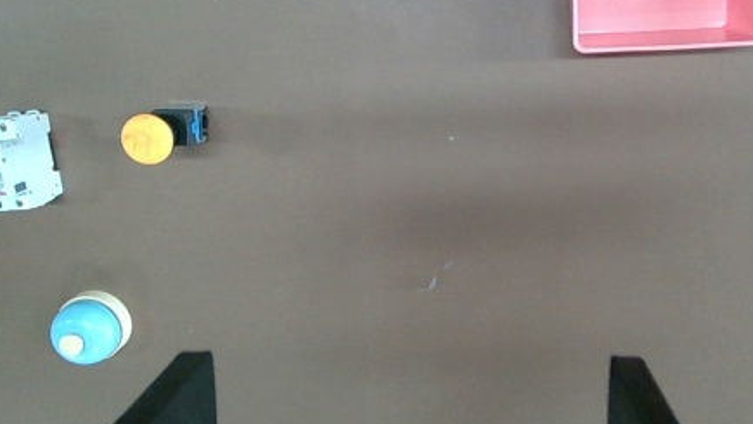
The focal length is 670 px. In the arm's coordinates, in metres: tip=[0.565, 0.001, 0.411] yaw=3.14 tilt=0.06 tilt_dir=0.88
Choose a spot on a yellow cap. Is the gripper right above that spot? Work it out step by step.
Yellow cap: at (144, 135)
Spot straight below the gripper: (464, 120)
Offset right in the image: about -0.240 m
Offset up in the image: about 0.003 m
Image right, in the arm's axes = (cos(yaw), sin(yaw)) = (cos(3.14), sin(3.14)) = (-1.000, 0.002)
Image up, in the arm's axes = (-sin(yaw), cos(yaw)) = (-0.002, -1.000)
Move = offset right * image right + offset up * image up = -0.240 * (-1.000, 0.002) + 0.003 * (-0.002, -1.000) = (0.240, -0.003) m
Target = tip + move = (0.565, 0.001) + (0.240, -0.003) = (0.805, -0.002) m
Distance to move = sqrt(0.240^2 + (-0.003)^2) = 0.240 m
Lined up (within 0.02 m)? 0.240 >= 0.02, so no
